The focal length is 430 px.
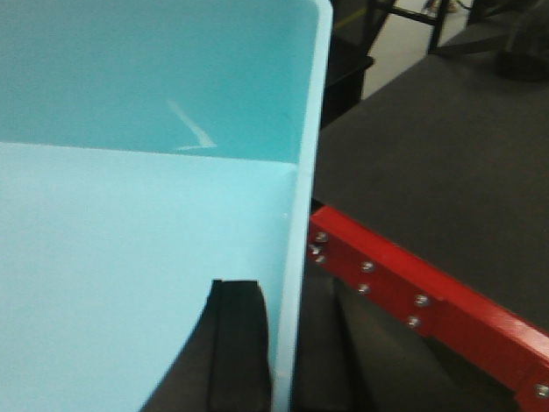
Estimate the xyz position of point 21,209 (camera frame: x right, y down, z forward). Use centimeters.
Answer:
(-12.6, 0.1, 21.8)

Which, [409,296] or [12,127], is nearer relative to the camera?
[12,127]

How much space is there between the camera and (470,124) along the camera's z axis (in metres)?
0.736

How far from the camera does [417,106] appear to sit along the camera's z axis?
779 millimetres

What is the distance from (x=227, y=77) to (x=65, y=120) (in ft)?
0.306

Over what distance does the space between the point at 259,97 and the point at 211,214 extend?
0.066 meters

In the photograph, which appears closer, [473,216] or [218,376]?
[218,376]

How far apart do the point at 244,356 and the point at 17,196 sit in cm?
19.3

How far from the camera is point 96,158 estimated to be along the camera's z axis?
9.46 inches

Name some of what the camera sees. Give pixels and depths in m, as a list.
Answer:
- black belt (431, 152): 0.693 m

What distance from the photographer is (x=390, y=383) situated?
0.229 feet

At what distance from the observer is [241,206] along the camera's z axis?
22.6 centimetres

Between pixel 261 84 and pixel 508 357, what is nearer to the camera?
pixel 261 84

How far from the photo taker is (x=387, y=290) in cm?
55.5

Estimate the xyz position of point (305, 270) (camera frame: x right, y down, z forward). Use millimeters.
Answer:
(43, 89, 601)

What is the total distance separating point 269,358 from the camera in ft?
0.275

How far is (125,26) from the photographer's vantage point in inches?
8.23

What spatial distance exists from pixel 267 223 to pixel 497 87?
0.750 meters
